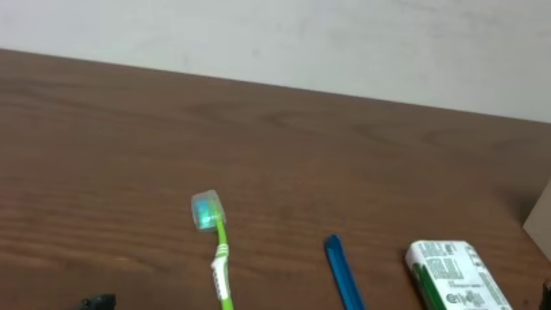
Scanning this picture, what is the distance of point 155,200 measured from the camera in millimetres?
376

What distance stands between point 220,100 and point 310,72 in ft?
0.450

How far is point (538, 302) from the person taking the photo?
1.092 ft

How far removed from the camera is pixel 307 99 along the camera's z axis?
0.596 meters

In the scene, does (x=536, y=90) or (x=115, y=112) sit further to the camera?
(x=536, y=90)

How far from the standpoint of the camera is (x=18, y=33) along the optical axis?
56.9 centimetres

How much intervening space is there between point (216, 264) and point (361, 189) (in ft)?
0.592

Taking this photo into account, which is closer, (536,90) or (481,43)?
(481,43)

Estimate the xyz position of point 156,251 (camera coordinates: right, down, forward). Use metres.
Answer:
(-0.085, 0.070, 0.327)

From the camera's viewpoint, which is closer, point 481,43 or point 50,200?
point 50,200

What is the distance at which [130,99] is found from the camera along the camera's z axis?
1.702 feet

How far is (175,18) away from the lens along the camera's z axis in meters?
0.562

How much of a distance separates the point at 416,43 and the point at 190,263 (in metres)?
0.435

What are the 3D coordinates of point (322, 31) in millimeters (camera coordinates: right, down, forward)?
(63, -162, 575)

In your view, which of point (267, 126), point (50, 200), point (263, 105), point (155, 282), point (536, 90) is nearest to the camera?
point (155, 282)

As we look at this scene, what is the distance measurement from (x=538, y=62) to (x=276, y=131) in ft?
1.347

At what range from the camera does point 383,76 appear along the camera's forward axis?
612 millimetres

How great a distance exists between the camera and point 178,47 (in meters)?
0.583

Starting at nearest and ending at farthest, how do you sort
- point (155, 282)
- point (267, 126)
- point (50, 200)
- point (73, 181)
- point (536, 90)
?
1. point (155, 282)
2. point (50, 200)
3. point (73, 181)
4. point (267, 126)
5. point (536, 90)

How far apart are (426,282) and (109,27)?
478mm

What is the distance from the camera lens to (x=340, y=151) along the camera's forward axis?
1.603 feet

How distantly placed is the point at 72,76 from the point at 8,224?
0.264 metres

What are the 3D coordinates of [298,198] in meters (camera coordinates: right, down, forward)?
(0.022, 0.041, 0.405)
